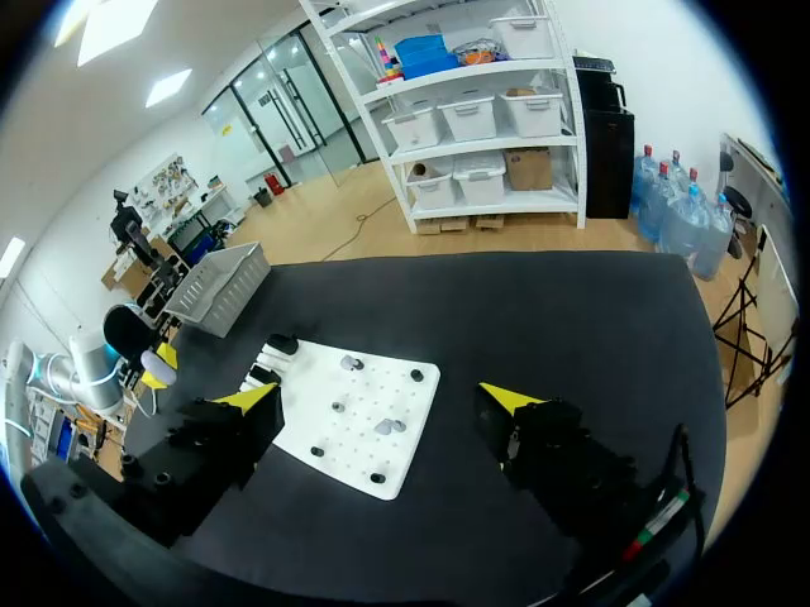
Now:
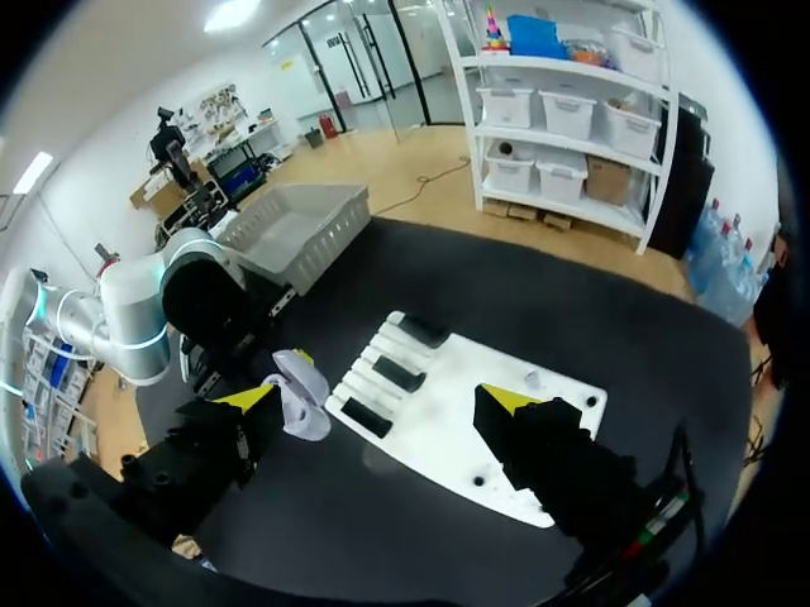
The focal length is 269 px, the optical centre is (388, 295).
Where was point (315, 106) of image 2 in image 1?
[259, 166]
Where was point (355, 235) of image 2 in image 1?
[258, 284]
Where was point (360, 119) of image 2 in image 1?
[304, 170]
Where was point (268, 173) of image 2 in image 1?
[226, 239]
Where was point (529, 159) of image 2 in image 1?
[447, 173]
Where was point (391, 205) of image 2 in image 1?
[335, 248]
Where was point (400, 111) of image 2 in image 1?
[334, 157]
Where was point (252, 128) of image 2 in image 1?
[204, 197]
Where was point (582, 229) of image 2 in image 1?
[517, 222]
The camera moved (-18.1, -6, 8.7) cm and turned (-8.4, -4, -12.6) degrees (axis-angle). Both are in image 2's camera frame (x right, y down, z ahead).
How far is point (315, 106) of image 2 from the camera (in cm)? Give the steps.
Match in image 1: (259, 166)
Lens distortion: too large to triangulate
Estimated depth ~ 358.1 cm
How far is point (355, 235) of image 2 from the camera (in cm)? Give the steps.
Match in image 1: (258, 284)
Lens distortion: too large to triangulate
Estimated depth ~ 50.5 cm
